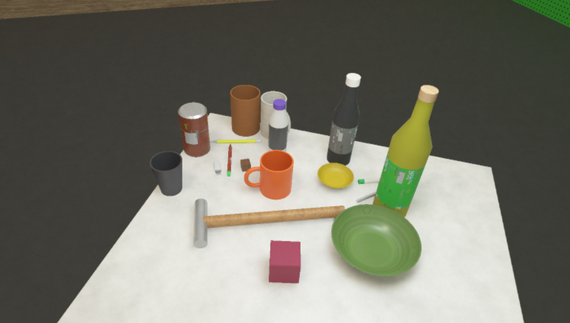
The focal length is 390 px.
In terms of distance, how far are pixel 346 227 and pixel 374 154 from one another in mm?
278

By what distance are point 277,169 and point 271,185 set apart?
0.072m

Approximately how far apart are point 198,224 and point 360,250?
325mm

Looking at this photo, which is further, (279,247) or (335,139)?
(335,139)

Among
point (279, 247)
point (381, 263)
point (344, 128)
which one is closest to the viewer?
point (279, 247)

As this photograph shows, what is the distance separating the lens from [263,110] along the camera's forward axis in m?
0.996

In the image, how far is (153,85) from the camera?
8.219 feet

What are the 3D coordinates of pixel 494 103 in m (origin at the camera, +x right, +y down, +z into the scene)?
(1.351, -0.371, 2.548)

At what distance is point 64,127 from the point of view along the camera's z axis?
2.128 metres

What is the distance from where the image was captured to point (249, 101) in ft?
3.201

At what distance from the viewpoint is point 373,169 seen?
97.1cm

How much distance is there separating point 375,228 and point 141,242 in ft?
1.559

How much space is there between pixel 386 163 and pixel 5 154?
77.50 inches

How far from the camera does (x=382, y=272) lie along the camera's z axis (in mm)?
731

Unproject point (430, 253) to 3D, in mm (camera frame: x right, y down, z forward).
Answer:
(293, 184, 787)

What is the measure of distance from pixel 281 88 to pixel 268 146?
162.1 cm

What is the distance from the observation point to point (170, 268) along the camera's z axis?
28.67 inches

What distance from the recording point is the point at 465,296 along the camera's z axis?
0.718 m

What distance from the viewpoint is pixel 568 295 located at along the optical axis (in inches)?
59.23

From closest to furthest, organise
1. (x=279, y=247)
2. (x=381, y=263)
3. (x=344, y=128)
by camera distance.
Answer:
(x=279, y=247)
(x=381, y=263)
(x=344, y=128)

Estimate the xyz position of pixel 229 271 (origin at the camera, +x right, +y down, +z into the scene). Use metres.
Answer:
(-0.103, 0.206, 0.730)

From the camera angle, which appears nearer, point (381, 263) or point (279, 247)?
point (279, 247)
